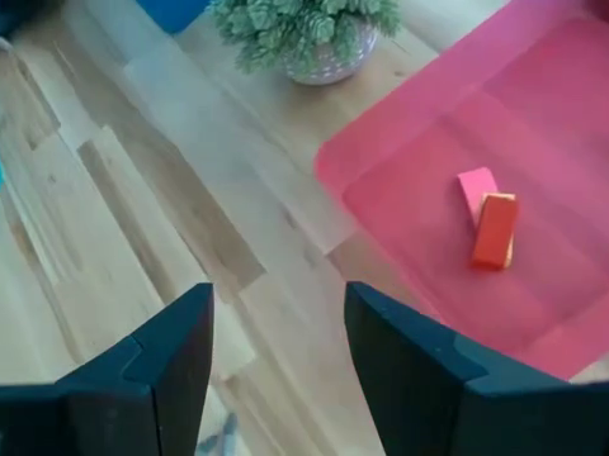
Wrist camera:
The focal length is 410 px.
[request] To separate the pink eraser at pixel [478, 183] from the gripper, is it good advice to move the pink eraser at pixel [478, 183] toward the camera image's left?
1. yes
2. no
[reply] 2
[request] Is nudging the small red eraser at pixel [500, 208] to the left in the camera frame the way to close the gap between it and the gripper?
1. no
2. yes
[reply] 2
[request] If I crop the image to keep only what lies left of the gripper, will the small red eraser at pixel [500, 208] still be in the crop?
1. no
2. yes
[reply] 1
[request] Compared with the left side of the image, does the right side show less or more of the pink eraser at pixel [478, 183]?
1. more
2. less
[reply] 1
